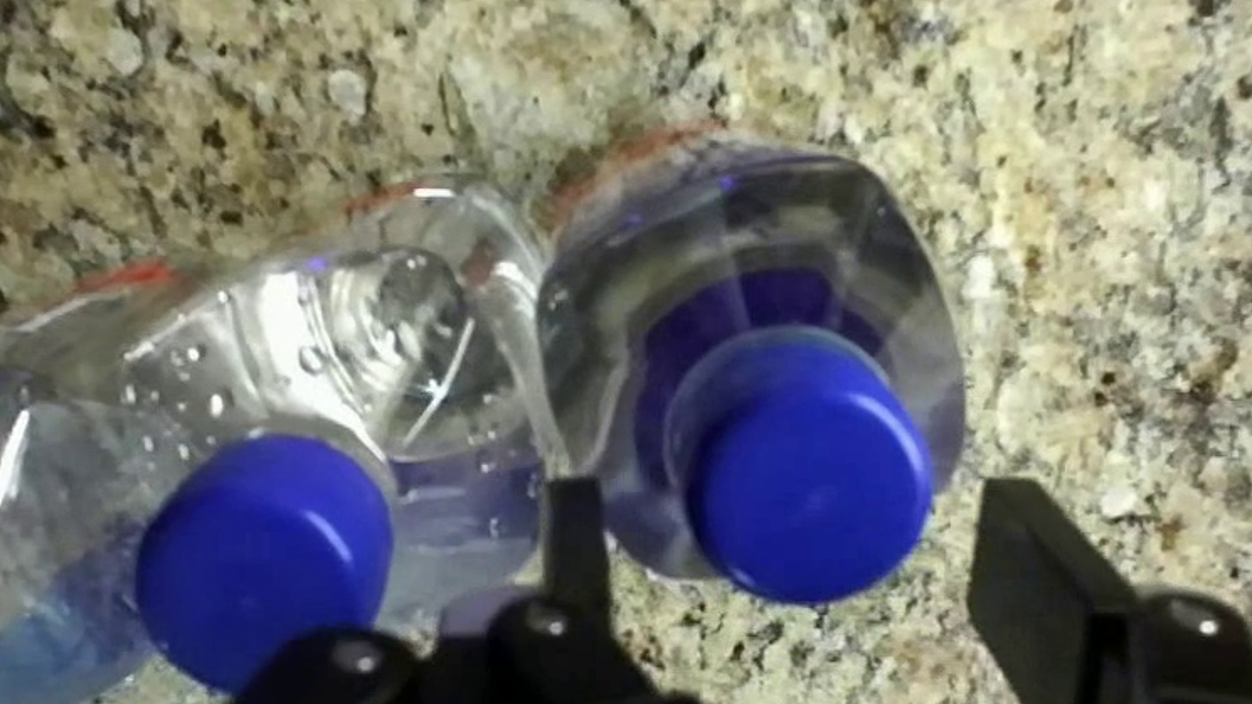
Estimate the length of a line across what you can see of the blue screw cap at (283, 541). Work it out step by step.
Actual span ≈ 3.2 cm
Edge pixels: (143, 612), (381, 493)
Apparent span = √((381 − 143)² + (612 − 493)²) = 266 px
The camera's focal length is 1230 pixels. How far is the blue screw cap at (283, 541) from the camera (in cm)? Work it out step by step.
Depth = focal length × actual span ÷ apparent span = 1230 × 3.2 ÷ 266 = 14.8 cm
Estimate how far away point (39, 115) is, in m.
0.31
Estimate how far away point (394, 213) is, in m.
0.22
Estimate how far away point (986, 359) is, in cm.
32.3
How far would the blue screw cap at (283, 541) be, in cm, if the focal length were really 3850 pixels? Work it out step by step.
Depth = focal length × actual span ÷ apparent span = 3850 × 3.2 ÷ 266 = 46.3 cm
